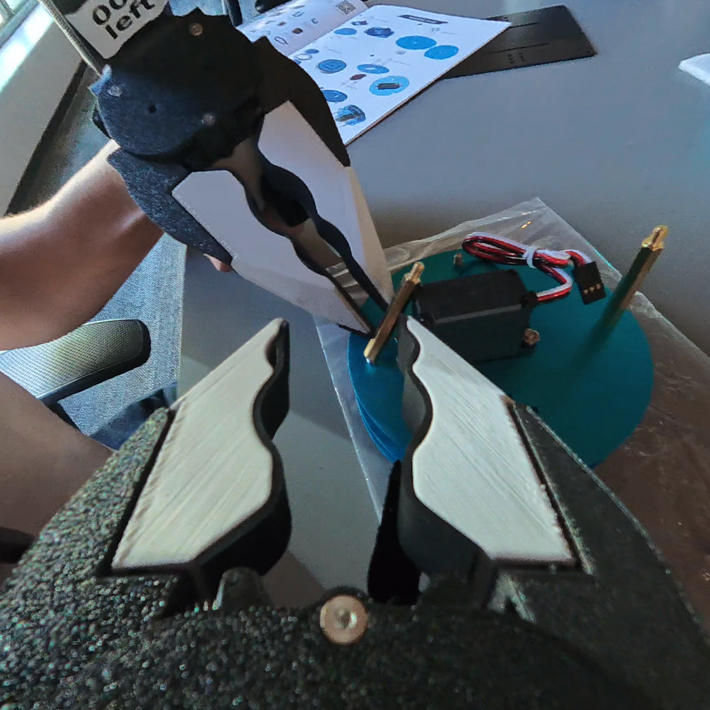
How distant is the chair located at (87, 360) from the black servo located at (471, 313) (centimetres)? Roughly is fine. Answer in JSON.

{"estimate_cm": 42}

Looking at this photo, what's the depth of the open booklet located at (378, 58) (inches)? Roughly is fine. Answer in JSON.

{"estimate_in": 18}

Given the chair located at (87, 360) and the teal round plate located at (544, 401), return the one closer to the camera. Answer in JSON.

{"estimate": "teal round plate"}

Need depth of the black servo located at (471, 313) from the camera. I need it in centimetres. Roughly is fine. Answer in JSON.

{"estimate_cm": 14}

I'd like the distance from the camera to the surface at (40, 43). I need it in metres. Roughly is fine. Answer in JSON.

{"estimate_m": 2.51}

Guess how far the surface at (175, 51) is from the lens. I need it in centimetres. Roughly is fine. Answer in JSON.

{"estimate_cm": 17}

